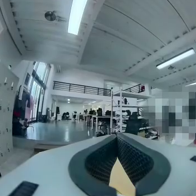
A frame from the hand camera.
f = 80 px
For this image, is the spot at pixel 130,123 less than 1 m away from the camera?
no
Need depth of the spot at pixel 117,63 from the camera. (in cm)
about 258.8 cm
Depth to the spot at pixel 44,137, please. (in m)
about 2.295 m
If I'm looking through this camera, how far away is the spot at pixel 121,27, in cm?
about 132.7 cm
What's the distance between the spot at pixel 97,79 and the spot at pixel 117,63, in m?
about 2.073 m
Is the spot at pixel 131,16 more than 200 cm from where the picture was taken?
no
